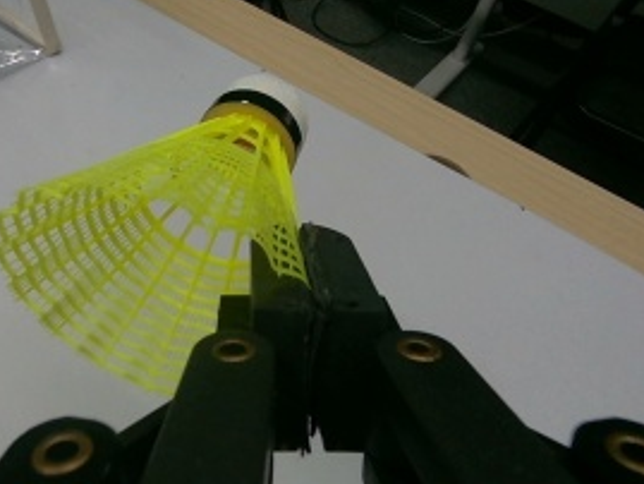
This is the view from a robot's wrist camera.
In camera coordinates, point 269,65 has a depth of 41.9cm.
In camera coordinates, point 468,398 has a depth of 6.4cm.
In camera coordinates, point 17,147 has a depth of 28.2cm.
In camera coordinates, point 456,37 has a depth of 175.4cm.
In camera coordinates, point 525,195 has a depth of 39.2cm.
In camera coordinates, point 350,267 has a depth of 9.3cm.
